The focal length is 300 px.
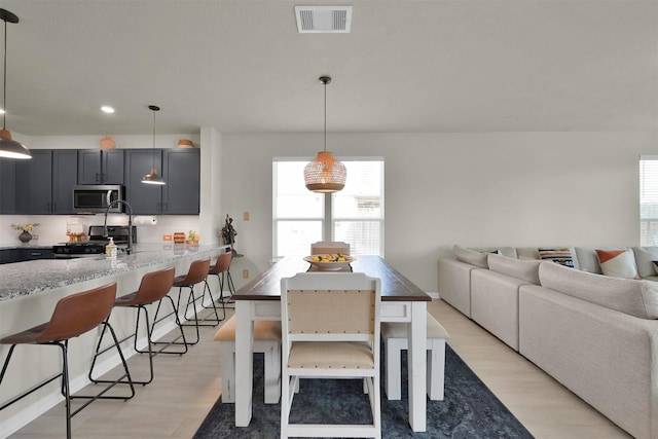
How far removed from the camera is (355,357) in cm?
157

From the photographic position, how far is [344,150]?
4.69 metres

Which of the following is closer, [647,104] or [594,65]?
[594,65]

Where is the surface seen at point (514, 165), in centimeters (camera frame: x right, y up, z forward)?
(292, 86, 466)

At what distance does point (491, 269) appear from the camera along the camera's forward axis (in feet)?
11.1

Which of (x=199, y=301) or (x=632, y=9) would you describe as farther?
(x=199, y=301)

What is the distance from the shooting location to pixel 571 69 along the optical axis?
2711mm

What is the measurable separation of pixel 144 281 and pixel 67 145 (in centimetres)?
428

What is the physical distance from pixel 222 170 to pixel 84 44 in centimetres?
252

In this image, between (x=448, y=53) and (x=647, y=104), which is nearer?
(x=448, y=53)

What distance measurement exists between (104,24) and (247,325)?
7.53 feet

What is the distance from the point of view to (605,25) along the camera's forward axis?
2115 mm

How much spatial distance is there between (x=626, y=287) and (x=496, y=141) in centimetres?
347

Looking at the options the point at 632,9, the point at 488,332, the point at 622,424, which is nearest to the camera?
the point at 622,424

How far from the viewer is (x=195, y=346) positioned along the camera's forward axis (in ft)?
9.43

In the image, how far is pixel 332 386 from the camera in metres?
2.18

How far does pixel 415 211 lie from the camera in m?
4.68

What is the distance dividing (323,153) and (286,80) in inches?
35.0

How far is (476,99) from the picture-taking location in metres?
3.38

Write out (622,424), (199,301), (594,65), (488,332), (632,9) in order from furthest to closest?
(199,301)
(488,332)
(594,65)
(632,9)
(622,424)

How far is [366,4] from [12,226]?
19.9 ft

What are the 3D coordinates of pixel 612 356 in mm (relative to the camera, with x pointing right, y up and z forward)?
(1626, -785, 1697)

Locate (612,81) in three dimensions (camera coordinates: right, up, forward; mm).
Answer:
(2844, 1383, 2969)
